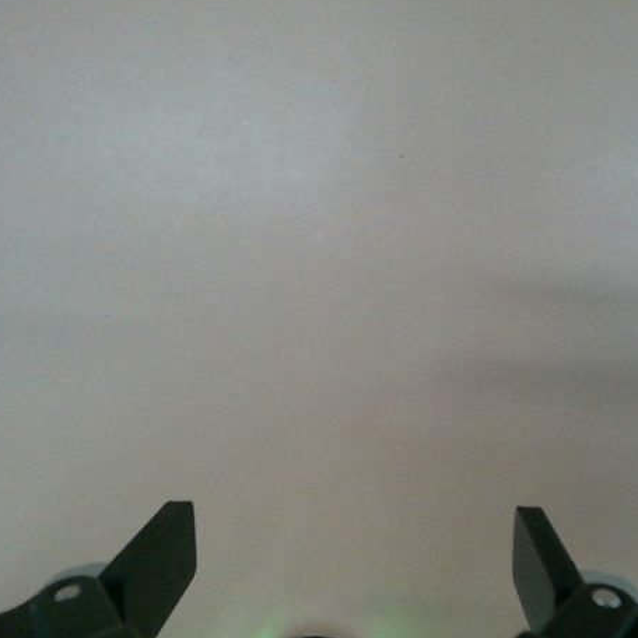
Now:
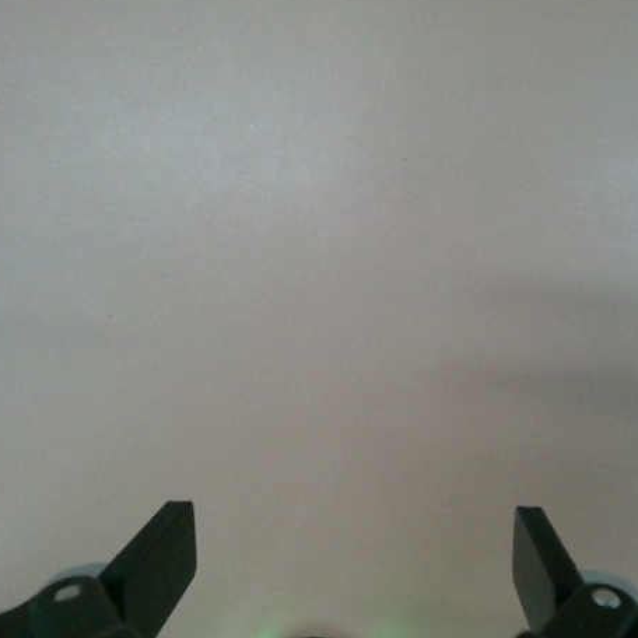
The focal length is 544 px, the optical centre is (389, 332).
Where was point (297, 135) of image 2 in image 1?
[293, 132]
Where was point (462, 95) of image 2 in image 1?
[459, 92]
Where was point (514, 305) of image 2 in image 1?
[512, 303]
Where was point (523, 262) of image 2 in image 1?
[522, 259]
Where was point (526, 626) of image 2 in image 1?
on the gripper
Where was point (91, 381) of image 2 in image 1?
[88, 381]
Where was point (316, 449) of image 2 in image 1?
[315, 449]
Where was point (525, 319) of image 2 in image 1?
[523, 317]
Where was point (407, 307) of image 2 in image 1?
[405, 305]
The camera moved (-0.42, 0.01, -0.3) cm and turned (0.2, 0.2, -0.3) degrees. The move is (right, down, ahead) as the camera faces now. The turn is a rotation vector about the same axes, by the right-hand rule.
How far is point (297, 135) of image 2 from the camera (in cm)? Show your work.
Match in image 1: (293, 132)
Lens distortion: small
Corrected for the turn = (293, 132) rotated by (-0.2, -0.2, 0.3) degrees = (292, 134)
Disparity in x = 292 - 297 = -5 px, too small to triangulate
Depth ~ 56.8 cm
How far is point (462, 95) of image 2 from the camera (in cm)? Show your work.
Match in image 1: (459, 92)
Lens distortion: small
Corrected for the turn = (459, 92) rotated by (-0.2, -0.2, 0.3) degrees = (458, 95)
Disparity in x = 458 - 462 = -4 px, too small to triangulate
Depth ~ 55.6 cm
